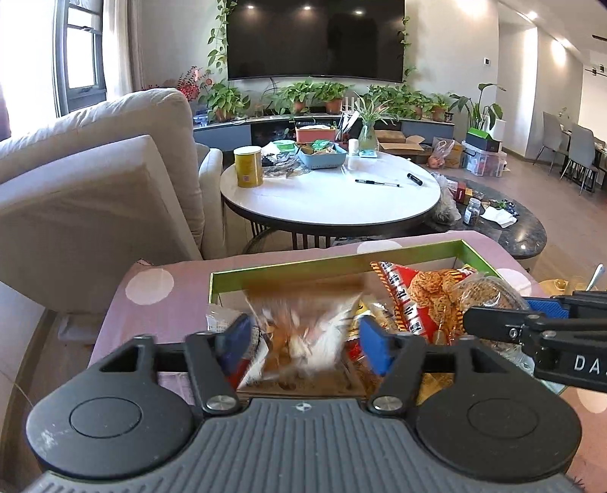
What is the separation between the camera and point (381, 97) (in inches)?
86.59

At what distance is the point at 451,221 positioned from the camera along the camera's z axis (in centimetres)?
81.8

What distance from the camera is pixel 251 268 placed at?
254mm

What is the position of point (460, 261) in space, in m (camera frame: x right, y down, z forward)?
(0.181, 0.007, 0.294)

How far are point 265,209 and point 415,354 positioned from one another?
0.680 metres

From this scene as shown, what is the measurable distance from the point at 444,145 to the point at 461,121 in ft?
1.892

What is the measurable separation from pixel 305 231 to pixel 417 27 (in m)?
2.696

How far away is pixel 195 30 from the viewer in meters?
1.624

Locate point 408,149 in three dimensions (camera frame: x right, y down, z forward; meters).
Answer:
(0.835, -0.844, 2.066)

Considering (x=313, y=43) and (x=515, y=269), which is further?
(x=313, y=43)

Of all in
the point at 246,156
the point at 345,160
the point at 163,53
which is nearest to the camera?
the point at 246,156

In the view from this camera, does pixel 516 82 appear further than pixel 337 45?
Yes

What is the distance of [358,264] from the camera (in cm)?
27.3

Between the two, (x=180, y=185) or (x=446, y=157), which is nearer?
(x=180, y=185)

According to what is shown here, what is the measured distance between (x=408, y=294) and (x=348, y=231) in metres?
0.466

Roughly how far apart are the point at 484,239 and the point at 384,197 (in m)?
0.414

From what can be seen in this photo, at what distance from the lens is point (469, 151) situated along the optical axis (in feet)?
7.453

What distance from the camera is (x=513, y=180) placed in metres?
2.377

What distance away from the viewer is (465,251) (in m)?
0.288

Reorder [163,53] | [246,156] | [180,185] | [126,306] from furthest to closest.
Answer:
[163,53], [246,156], [180,185], [126,306]

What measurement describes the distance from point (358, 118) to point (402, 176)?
1.306 feet

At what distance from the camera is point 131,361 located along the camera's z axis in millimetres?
79

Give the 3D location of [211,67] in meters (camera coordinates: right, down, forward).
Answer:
(-0.751, -1.521, 1.853)
